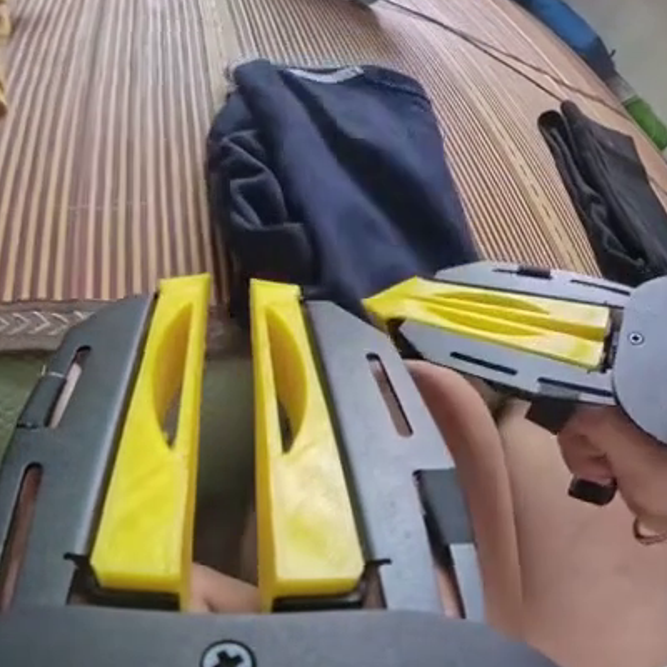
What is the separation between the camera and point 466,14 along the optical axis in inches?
42.67

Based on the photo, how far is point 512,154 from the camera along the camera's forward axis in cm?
70.0

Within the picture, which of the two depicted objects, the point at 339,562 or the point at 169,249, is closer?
the point at 339,562

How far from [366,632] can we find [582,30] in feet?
6.676

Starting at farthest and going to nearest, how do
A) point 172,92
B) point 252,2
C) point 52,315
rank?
point 252,2, point 172,92, point 52,315

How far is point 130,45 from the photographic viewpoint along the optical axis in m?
0.419

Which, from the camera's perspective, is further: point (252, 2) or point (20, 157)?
point (252, 2)

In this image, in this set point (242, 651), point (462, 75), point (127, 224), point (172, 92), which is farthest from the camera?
point (462, 75)

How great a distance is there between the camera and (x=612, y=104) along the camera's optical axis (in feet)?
4.279

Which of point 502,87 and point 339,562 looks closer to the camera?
point 339,562

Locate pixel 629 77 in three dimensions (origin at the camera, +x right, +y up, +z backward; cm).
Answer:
(120.0, 94.4, -149.3)

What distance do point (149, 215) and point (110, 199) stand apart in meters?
0.034

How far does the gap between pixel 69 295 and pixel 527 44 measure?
1459 millimetres

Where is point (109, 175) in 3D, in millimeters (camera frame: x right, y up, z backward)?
(-178, 128, -335)

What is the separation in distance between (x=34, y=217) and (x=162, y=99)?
7.52 inches

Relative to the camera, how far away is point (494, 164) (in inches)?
25.39

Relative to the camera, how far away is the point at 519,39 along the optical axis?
1.191 m

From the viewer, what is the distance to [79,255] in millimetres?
296

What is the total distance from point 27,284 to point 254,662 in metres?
0.305

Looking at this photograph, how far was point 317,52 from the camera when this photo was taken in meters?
0.586

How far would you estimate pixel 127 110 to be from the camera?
373 millimetres

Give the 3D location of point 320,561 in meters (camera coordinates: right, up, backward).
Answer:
(-0.001, -0.035, -0.067)

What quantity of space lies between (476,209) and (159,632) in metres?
0.580
